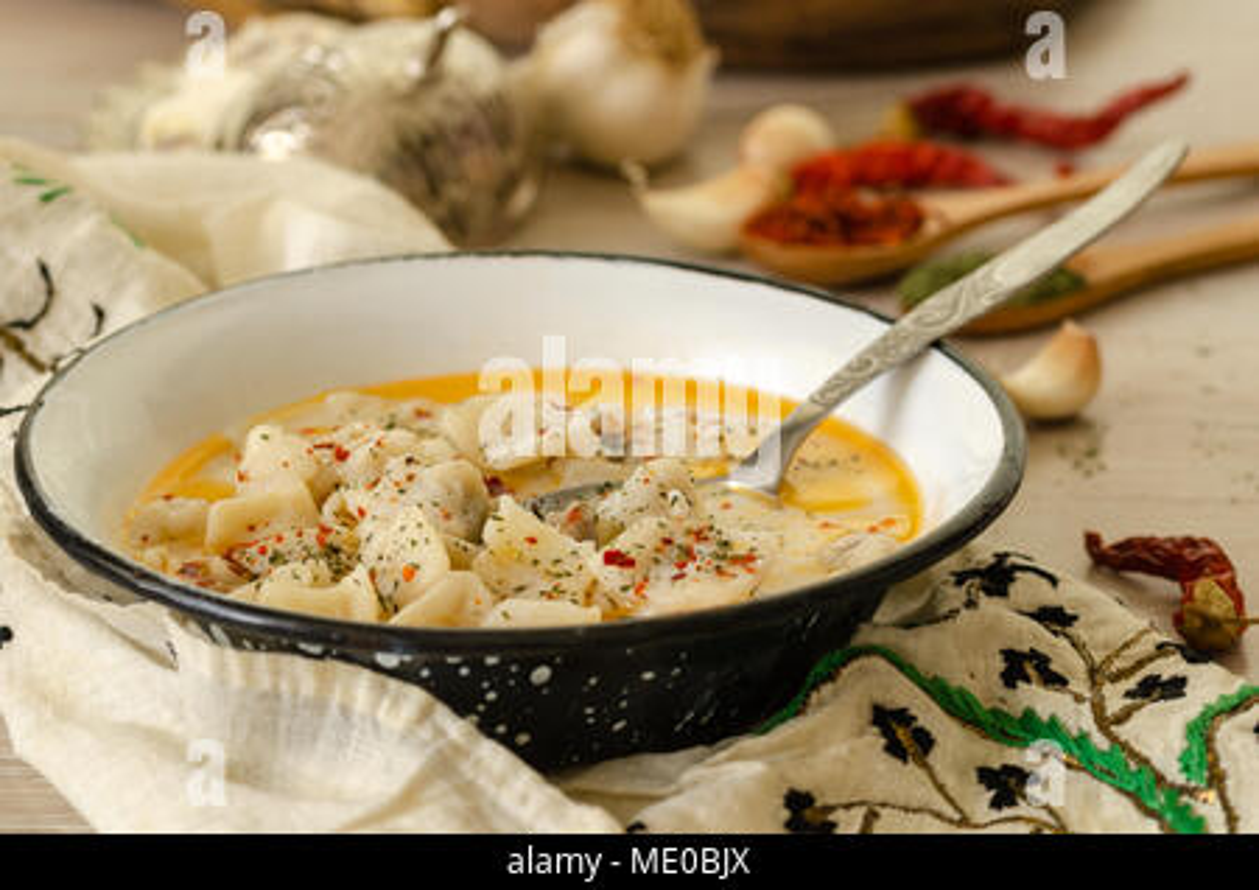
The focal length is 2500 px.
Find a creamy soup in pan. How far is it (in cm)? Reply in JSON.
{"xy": [477, 527], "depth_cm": 44.0}
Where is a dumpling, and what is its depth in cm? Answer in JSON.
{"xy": [507, 429], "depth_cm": 47.8}
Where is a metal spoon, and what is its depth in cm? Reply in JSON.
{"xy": [933, 326], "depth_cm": 47.4}
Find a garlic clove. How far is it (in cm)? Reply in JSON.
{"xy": [712, 205], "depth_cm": 67.0}
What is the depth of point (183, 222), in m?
0.57
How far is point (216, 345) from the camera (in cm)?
49.0
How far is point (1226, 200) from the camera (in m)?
0.71
